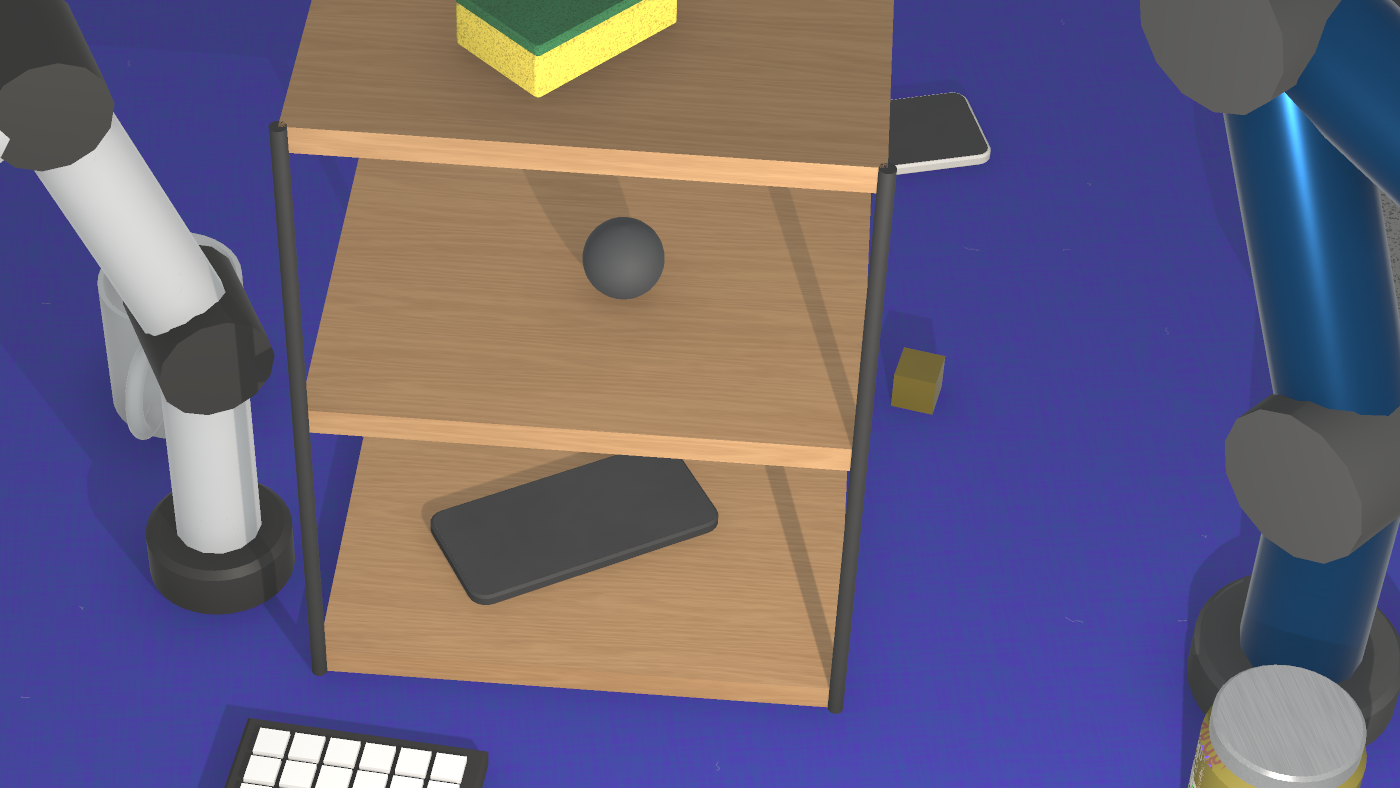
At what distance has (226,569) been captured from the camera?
168.2 centimetres

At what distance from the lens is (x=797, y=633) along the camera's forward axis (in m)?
1.689

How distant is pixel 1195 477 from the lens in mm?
1810

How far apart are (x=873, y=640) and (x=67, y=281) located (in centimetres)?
56.3

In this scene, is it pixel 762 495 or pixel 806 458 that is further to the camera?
pixel 762 495

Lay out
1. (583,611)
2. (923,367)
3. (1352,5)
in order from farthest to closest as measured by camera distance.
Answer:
(923,367)
(583,611)
(1352,5)

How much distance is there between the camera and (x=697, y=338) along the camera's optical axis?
1.592 metres

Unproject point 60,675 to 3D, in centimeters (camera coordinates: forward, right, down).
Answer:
(166.9, -34.6, 15.3)

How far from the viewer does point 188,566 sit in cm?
168.3

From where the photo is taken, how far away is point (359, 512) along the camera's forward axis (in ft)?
5.724

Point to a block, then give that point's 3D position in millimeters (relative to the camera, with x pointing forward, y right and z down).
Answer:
[918,380], at (1825, 129, -8)

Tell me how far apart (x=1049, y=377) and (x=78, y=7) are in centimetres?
72.5

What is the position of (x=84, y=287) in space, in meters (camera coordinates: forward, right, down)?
(1.898, -0.379, -0.066)

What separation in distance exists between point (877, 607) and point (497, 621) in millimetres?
214

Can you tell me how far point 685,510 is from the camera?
1743 millimetres

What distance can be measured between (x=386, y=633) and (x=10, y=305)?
373 millimetres

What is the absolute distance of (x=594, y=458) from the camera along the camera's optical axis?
5.848ft

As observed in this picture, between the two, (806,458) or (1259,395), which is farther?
(1259,395)
